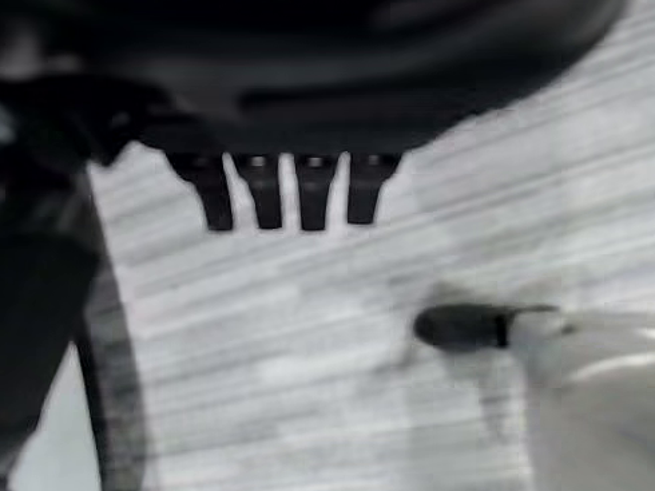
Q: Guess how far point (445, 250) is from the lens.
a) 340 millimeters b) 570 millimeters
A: b) 570 millimeters
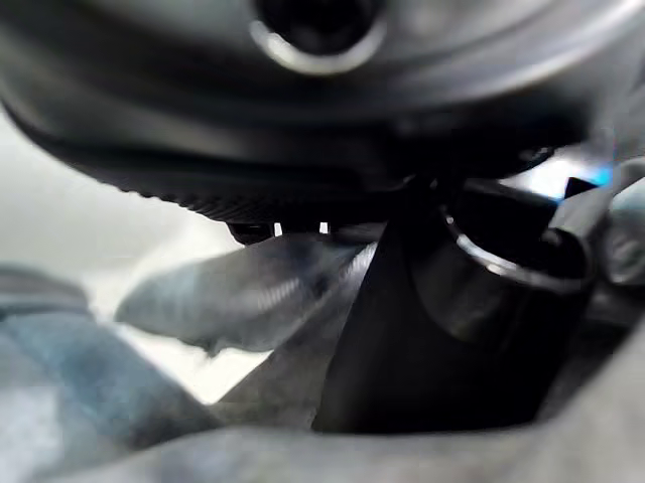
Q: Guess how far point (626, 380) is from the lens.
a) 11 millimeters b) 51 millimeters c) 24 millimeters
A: b) 51 millimeters
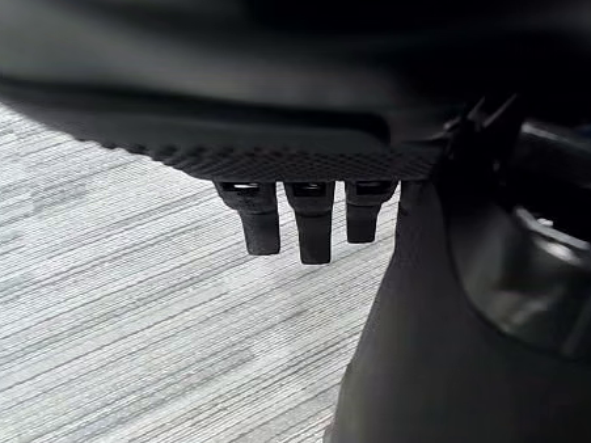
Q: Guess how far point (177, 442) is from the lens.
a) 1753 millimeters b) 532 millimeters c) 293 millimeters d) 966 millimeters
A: b) 532 millimeters
